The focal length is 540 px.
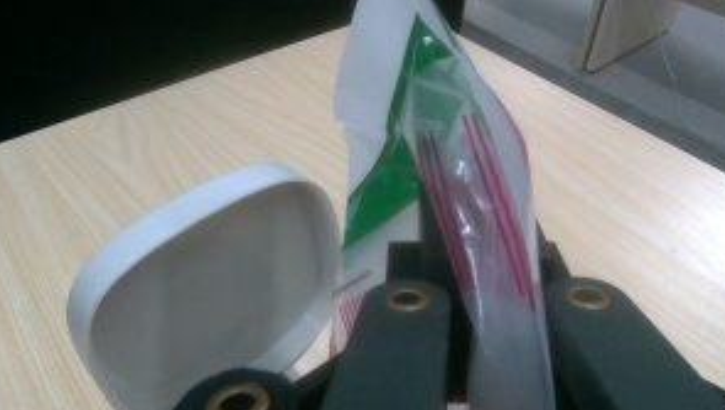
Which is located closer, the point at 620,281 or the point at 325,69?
the point at 620,281

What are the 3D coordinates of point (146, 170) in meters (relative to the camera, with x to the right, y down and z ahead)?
(-0.158, -0.026, 0.410)

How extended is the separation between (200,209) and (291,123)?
1.071 ft

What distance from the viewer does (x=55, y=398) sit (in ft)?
0.95

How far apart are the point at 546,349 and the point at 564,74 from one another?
179.5cm

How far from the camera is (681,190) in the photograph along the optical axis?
15.49 inches

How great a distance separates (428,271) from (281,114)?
1.281ft

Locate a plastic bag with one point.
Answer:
[436,148]

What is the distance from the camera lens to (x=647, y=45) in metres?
1.83

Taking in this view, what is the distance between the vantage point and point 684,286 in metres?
0.33

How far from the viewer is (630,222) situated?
370 millimetres

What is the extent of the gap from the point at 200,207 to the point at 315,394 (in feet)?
0.25

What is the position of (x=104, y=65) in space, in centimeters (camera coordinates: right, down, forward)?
(-27.7, -15.2, 59.7)

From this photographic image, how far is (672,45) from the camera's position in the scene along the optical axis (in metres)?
1.84

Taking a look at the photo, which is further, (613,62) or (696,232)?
(613,62)

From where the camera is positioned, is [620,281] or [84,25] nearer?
[620,281]

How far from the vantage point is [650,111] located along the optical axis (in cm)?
155.5

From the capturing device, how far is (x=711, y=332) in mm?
307
